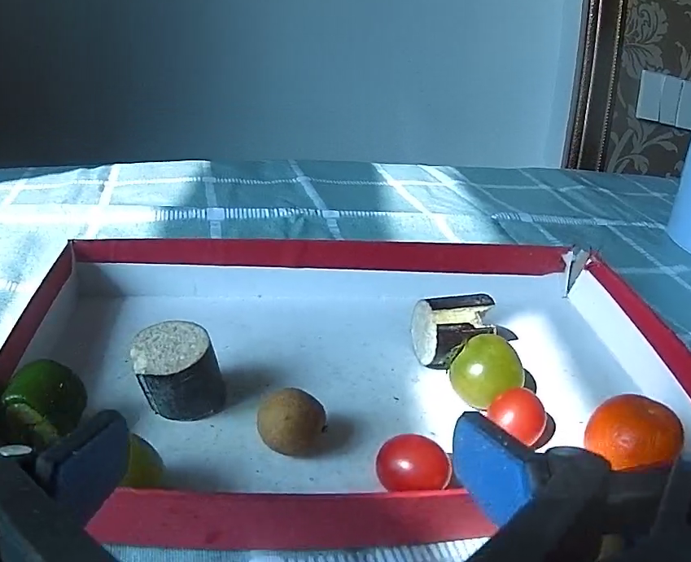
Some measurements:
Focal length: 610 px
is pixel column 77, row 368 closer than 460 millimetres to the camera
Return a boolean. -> true
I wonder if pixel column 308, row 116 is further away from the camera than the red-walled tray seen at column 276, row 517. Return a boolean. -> true
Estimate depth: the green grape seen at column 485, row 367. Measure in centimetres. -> 26.1 centimetres from the camera.
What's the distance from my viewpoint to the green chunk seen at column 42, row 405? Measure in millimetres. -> The depth is 202 millimetres.
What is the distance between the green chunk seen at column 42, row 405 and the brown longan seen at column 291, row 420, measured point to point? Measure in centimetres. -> Approximately 9.5 centimetres.
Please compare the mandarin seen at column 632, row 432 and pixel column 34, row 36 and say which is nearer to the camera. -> The mandarin seen at column 632, row 432 is closer to the camera.
